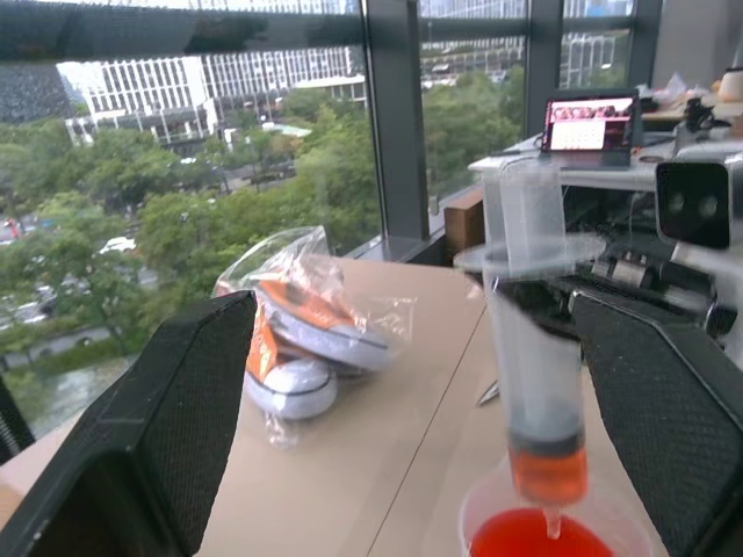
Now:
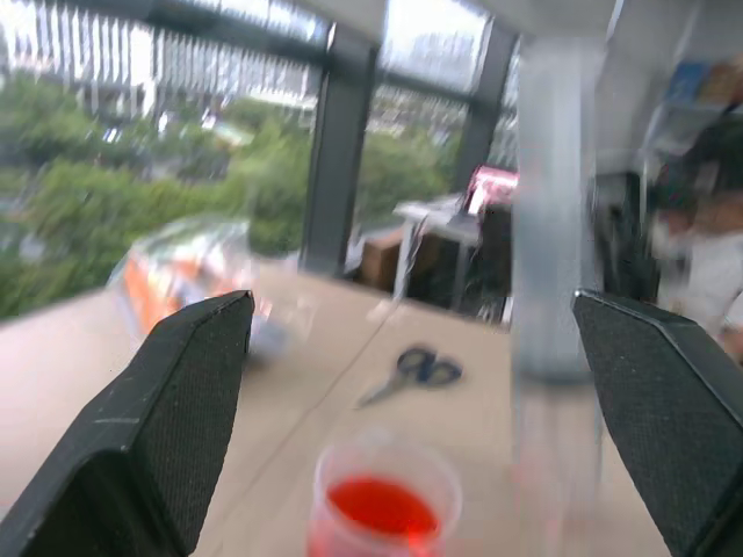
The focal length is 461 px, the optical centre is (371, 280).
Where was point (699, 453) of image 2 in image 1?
on the gripper
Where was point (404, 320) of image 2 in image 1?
hidden
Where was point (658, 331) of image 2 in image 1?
on the gripper
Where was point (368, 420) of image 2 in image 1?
[495, 421]
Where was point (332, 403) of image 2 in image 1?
[452, 406]
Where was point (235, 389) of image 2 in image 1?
on the gripper
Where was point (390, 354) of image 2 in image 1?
hidden
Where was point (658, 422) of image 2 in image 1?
on the gripper
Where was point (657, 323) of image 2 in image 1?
on the gripper
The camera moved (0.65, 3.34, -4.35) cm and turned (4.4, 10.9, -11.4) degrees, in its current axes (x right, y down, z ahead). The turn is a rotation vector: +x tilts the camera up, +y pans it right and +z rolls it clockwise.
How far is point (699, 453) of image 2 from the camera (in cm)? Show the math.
Match in image 1: it moves with the camera, so can't triangulate
Depth ≈ 6.3 cm
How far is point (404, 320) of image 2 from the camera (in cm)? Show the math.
Match in image 1: hidden, so can't triangulate
Depth ≈ 69.4 cm
